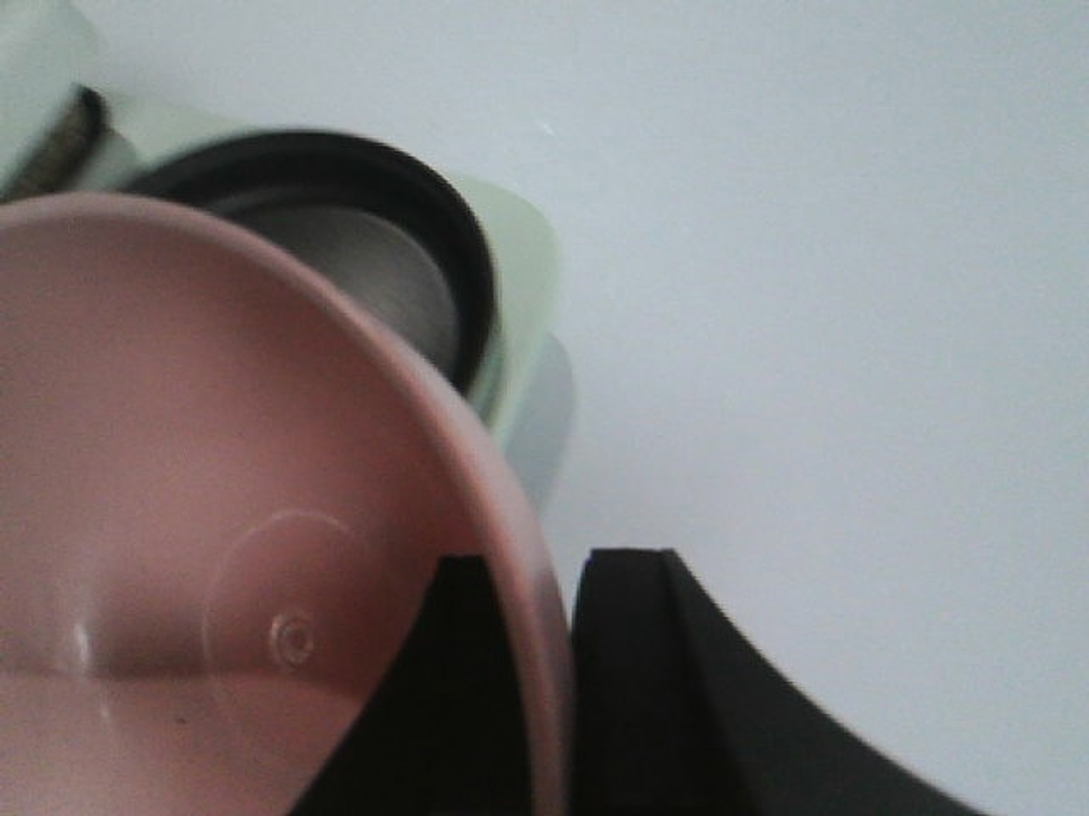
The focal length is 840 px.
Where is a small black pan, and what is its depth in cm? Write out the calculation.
Position in the image: (361, 211)
Edges: (312, 264), (384, 145)
Size in the image = √((384 − 312)² + (264 − 145)²) = 139 px
Actual size ≈ 5.2 cm
Distance from the camera = focal length × actual size ÷ size in the image = 840 × 5.2 ÷ 139 = 31.4 cm
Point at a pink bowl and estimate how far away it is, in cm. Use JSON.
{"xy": [244, 476], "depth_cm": 14.8}
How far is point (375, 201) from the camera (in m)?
0.319
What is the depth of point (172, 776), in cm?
14.5
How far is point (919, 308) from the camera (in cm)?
36.9
